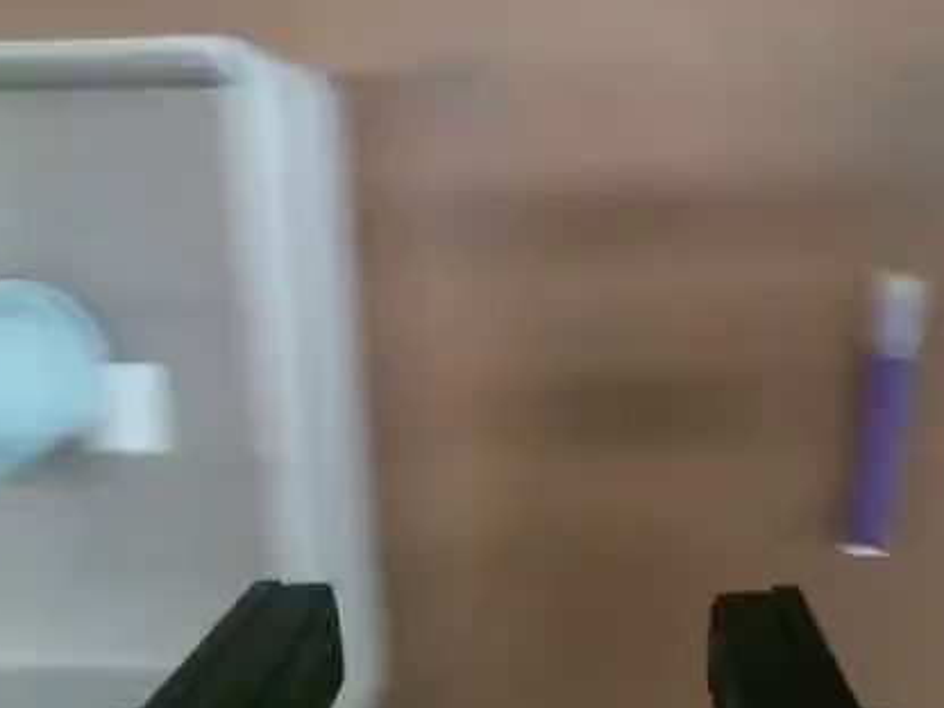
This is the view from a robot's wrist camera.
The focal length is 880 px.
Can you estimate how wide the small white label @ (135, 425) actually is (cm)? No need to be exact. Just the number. 3
